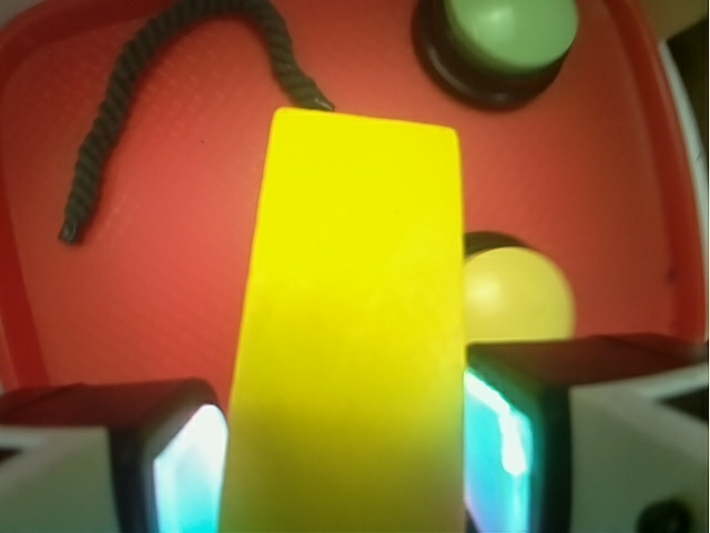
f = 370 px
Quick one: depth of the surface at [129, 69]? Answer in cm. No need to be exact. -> 18 cm
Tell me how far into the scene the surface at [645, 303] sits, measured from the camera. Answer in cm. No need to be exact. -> 22 cm
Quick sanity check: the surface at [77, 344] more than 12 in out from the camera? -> no
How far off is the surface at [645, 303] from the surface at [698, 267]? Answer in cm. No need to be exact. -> 4 cm
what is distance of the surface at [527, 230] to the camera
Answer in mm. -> 207 mm
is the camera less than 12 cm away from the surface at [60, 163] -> no
